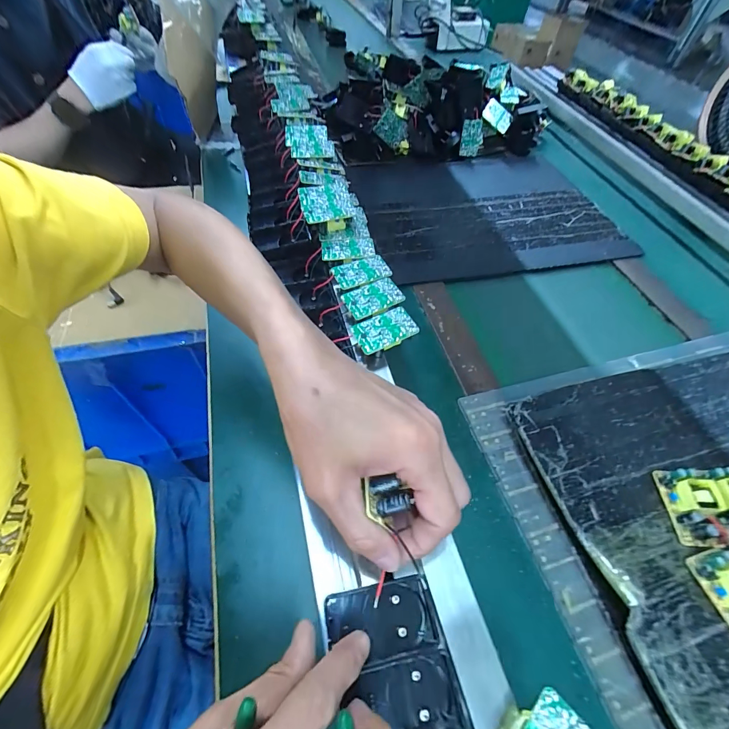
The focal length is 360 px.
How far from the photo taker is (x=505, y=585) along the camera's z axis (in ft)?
1.067

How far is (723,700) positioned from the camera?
0.247m

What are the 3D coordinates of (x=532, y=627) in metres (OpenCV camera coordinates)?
(0.143, 0.224, 0.306)

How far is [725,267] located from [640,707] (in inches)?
27.14

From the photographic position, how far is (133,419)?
60.4 cm

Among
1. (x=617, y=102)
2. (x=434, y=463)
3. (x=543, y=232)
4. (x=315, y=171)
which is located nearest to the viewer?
(x=434, y=463)

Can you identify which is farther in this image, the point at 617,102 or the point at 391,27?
the point at 391,27

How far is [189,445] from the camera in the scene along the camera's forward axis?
72.3 centimetres

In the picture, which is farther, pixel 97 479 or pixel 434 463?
pixel 97 479

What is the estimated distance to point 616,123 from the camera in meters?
0.774

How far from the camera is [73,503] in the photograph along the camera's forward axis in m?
0.321

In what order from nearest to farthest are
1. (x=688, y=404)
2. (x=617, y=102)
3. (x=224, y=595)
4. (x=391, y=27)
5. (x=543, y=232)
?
1. (x=224, y=595)
2. (x=688, y=404)
3. (x=543, y=232)
4. (x=617, y=102)
5. (x=391, y=27)

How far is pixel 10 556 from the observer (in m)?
0.251

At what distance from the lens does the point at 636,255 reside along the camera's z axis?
0.609m

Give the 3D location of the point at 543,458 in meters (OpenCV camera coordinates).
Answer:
(0.173, 0.091, 0.347)

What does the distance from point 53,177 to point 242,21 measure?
1.042 metres

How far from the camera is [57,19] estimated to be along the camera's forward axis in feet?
2.496

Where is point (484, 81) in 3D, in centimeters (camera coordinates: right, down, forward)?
(25.3, -59.3, 75.4)

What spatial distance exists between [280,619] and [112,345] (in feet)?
1.272

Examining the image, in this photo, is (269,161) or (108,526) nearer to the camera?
(108,526)

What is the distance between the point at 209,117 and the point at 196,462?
0.741 meters

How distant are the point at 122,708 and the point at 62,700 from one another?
5.7 cm

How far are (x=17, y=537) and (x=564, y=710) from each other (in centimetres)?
37.4
